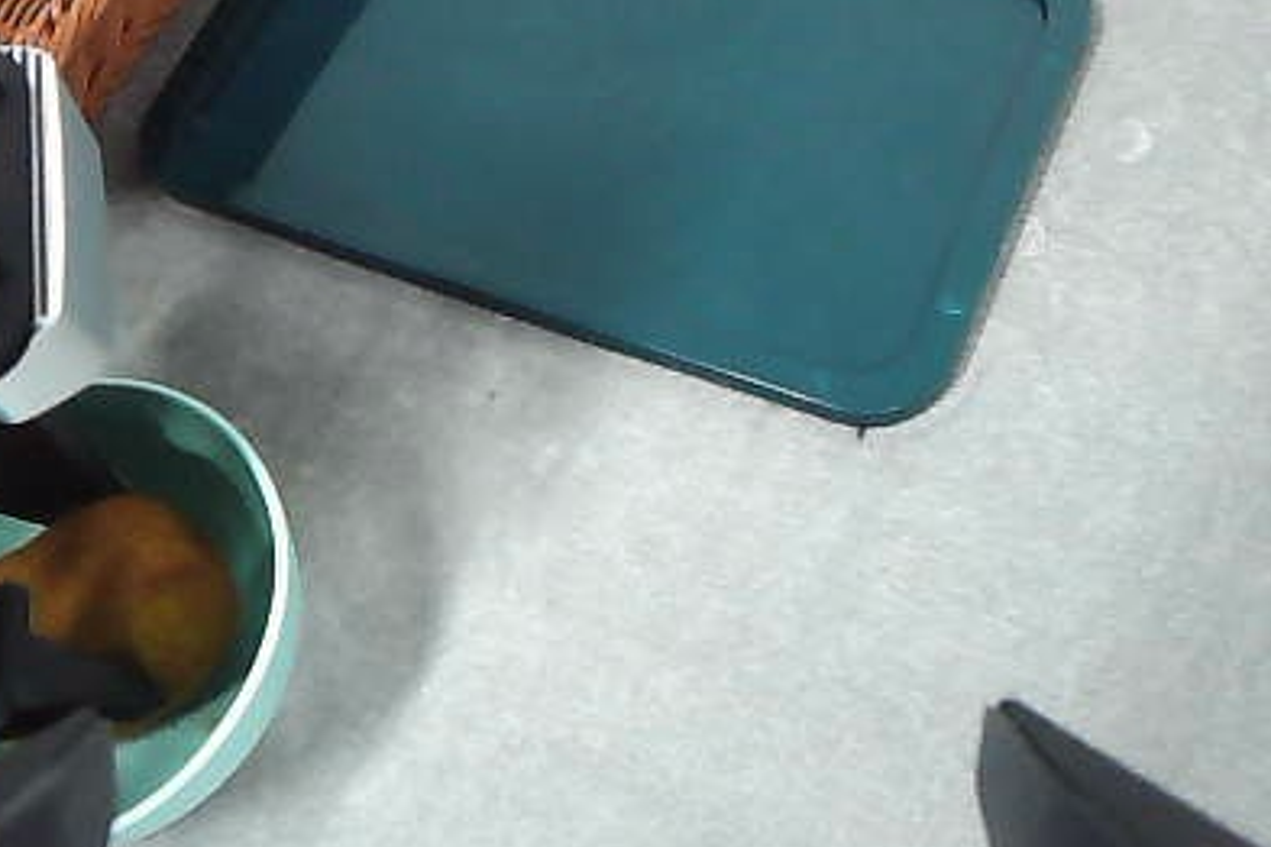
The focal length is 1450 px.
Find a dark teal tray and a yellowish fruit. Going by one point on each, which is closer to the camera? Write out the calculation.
Dark teal tray: at (651, 101), depth: about 44.4 cm
Yellowish fruit: at (121, 583), depth: about 35.1 cm
Depths: 35.1 < 44.4
Closer to the camera: yellowish fruit
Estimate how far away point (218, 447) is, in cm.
36.8
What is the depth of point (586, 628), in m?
0.379
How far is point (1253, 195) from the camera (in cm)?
39.9
